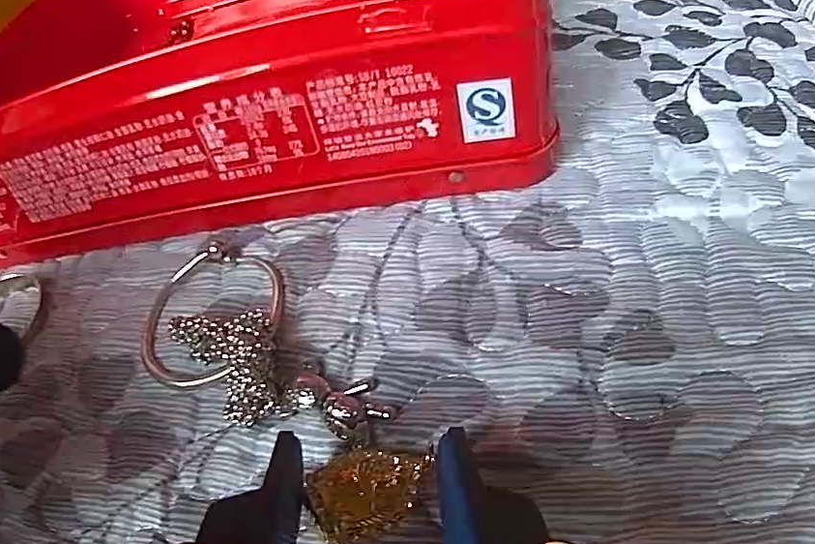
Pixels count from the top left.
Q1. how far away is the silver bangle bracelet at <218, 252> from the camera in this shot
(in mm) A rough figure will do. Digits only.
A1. 183

